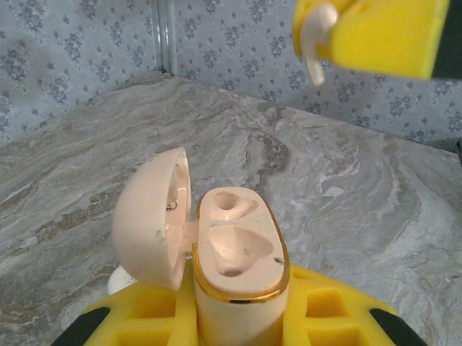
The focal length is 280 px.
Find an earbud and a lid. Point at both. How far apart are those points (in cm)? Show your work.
Earbud: at (317, 40), depth ≈ 9.0 cm
Lid: at (148, 220), depth ≈ 5.9 cm
Offset across the image ≈ 6.9 cm
Depth offset = 9.0 - 5.9 = 3.1 cm
Distance = √(offset across the image² + depth offset²) = √(6.9² + 3.1²) = 7.6 cm
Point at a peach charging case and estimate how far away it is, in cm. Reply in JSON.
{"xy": [238, 249], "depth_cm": 6.8}
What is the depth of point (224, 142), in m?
0.502
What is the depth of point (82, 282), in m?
0.292
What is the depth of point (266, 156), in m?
0.481
